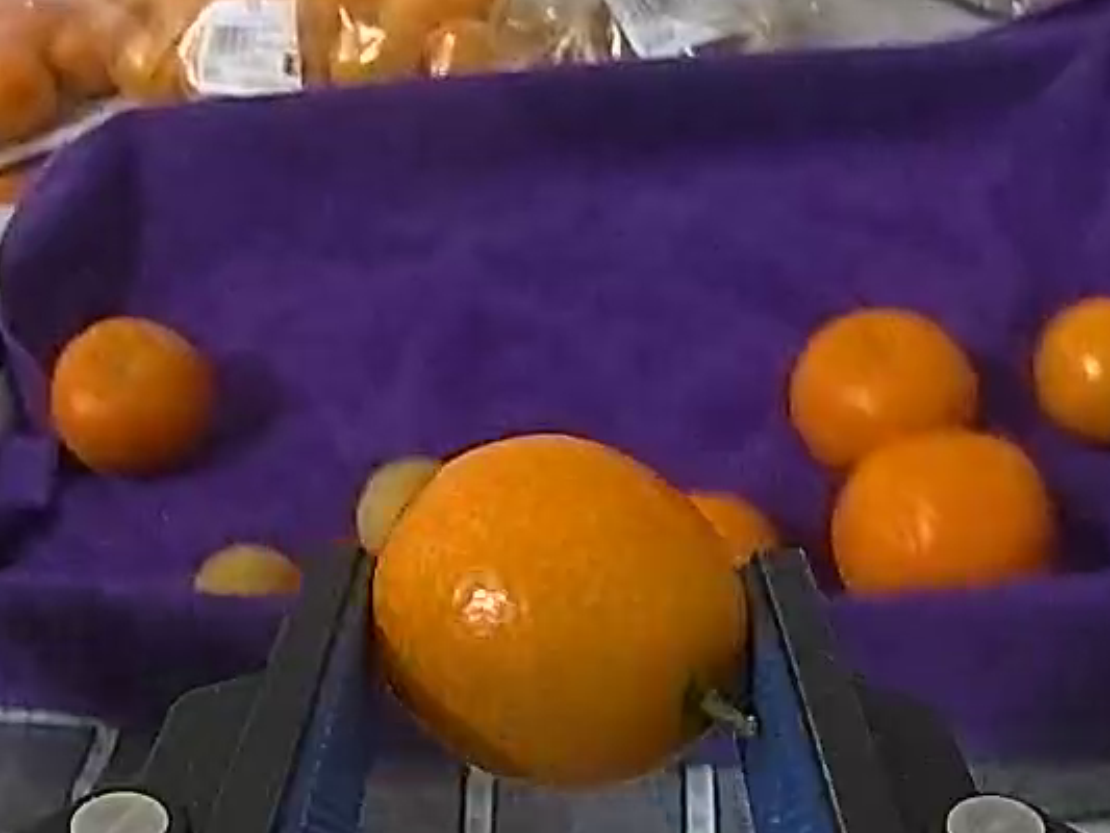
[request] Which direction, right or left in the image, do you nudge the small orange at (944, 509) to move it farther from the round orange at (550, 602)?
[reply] Right.
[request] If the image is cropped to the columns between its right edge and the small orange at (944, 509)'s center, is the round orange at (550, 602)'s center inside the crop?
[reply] No.
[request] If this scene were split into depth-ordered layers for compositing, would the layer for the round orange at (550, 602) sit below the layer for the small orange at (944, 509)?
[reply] No.
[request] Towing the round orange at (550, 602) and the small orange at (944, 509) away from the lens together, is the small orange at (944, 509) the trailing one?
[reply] No.
